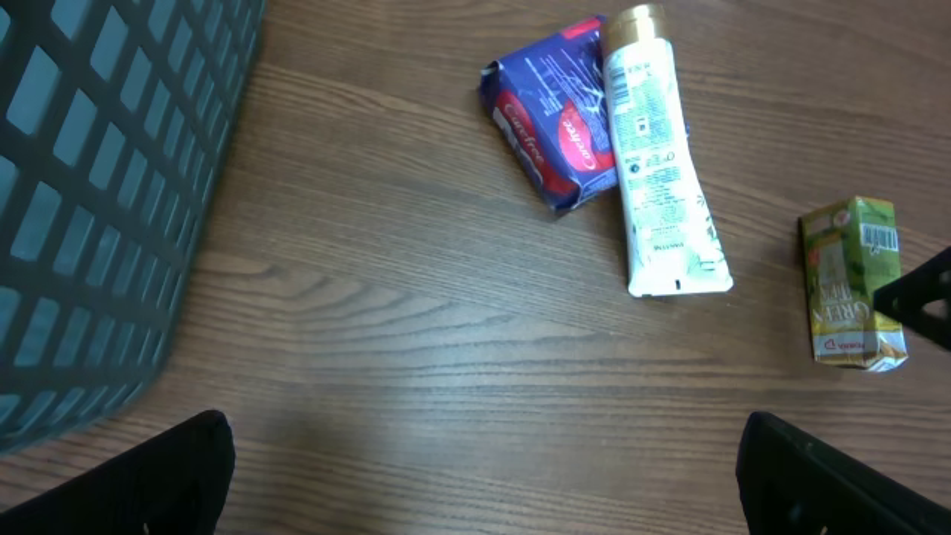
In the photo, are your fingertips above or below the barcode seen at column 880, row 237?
Below
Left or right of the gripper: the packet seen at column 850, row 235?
right
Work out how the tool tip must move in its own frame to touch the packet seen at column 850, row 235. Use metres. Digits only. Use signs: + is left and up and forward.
-0.301, -0.074, 0.289
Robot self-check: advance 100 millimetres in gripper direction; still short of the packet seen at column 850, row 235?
Yes
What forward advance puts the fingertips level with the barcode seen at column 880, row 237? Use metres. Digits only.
0.284
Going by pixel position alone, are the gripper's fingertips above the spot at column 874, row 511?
Yes
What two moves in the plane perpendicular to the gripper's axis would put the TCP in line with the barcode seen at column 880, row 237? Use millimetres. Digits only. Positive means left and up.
-322, -73
